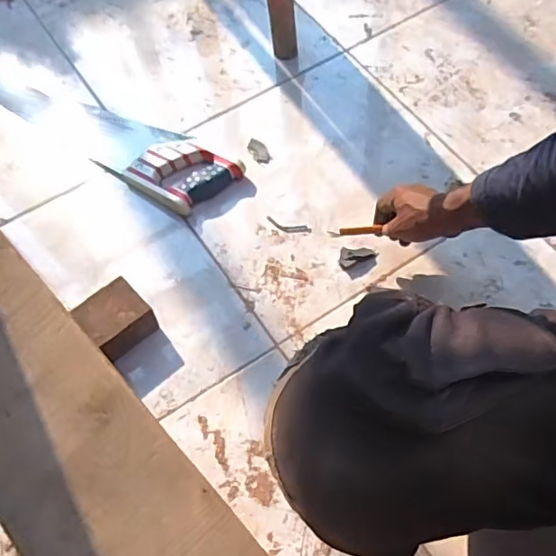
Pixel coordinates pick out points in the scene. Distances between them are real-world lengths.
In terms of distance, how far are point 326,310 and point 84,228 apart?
0.390 metres

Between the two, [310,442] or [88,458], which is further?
[88,458]

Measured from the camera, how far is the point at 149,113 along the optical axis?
3.054 ft

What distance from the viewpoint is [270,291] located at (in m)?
0.745

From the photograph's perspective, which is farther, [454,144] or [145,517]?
[454,144]

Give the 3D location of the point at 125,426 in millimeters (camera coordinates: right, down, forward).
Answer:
(-164, 163, 586)

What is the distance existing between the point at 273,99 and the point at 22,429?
62.3 cm

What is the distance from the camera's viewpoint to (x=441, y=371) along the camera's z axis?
0.862 feet

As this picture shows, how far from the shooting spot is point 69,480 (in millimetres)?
568

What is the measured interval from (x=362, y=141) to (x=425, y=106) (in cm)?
13.4

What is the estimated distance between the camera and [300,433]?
0.260 meters

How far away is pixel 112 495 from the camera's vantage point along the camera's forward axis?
0.549 metres

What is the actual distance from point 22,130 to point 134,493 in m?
0.661

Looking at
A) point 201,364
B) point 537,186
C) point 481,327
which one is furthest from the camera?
point 201,364

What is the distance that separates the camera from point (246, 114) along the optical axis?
0.917 m

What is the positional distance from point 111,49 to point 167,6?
0.132 m

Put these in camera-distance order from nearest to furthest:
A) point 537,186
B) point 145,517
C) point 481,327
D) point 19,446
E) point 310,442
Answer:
point 310,442 < point 481,327 < point 537,186 < point 145,517 < point 19,446

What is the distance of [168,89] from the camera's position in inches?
38.37

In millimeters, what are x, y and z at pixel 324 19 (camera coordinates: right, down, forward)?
(87, -449, 1015)

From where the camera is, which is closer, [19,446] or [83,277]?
[19,446]

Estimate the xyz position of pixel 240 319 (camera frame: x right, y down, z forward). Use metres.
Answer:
(-0.048, 0.059, 0.728)

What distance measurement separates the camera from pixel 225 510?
1.718 ft

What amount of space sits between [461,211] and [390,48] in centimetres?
51.7
